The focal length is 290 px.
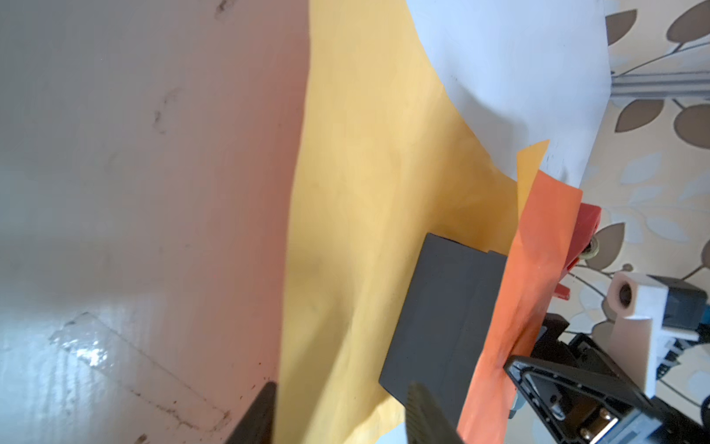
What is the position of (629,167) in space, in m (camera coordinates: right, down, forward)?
(0.609, -0.111, 0.678)

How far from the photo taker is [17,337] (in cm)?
8.6

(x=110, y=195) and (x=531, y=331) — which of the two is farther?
(x=531, y=331)

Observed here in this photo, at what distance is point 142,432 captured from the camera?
0.387 feet

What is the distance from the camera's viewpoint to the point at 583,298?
0.707 m

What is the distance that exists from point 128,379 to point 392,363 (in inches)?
7.38

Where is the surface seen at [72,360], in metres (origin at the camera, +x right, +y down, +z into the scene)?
(-0.097, 0.044, 0.096)

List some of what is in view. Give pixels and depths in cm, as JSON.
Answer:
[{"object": "box", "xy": [444, 325], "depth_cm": 22.4}]

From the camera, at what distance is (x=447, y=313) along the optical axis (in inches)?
8.82

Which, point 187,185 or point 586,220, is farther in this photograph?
point 586,220

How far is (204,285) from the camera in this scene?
0.404 feet

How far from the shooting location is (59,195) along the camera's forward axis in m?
0.086

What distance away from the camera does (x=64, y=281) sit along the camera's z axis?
91mm

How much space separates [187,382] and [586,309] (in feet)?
2.799

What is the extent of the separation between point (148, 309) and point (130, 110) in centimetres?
6.8

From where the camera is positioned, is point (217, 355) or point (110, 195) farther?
point (217, 355)

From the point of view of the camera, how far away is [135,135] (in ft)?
0.314

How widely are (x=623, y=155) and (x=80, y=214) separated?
3.022 ft
